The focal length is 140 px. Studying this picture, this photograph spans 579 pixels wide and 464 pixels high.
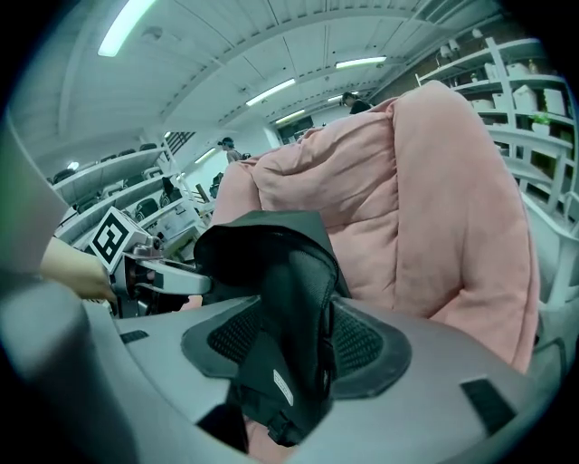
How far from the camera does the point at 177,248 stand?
1.033m

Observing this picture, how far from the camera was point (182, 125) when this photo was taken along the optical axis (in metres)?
2.246

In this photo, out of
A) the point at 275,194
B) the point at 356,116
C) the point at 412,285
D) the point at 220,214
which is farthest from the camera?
the point at 220,214

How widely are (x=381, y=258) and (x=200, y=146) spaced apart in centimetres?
581.0

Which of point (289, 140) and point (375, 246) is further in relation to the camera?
point (289, 140)

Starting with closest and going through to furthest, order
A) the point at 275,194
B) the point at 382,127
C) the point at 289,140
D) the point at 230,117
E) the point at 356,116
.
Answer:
the point at 382,127 → the point at 356,116 → the point at 275,194 → the point at 230,117 → the point at 289,140

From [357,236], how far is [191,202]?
2470 mm

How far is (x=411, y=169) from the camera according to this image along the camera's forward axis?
0.520ft

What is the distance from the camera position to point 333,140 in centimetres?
23.3

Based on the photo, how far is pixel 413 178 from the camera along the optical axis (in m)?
0.156

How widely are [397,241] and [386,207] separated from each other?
0.064 m

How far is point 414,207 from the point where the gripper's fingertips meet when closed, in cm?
21.6

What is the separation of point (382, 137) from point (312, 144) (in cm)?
14.0

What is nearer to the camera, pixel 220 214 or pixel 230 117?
pixel 220 214

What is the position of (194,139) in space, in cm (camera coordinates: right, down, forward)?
(-337.0, -322.5, 362.9)

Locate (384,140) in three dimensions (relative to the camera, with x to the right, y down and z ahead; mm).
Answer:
(174, -169, 194)

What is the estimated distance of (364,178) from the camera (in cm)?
22.3

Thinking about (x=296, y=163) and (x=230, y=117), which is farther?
(x=230, y=117)

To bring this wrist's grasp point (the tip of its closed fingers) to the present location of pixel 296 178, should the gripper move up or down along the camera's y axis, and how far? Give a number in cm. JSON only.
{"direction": "up", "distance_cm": 17.1}

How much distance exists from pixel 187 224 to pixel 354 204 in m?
2.436

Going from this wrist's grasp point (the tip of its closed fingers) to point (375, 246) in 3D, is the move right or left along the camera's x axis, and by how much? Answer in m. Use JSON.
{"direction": "right", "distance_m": 0.162}

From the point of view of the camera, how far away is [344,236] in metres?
0.282

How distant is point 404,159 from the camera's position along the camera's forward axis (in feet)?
0.554

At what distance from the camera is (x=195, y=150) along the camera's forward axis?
3942 millimetres

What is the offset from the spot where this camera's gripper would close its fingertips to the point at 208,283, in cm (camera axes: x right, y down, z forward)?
(-10.7, 1.9, 6.0)

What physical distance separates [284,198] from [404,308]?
331mm

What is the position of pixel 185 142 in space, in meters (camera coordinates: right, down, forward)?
(-3.779, -3.204, 3.683)
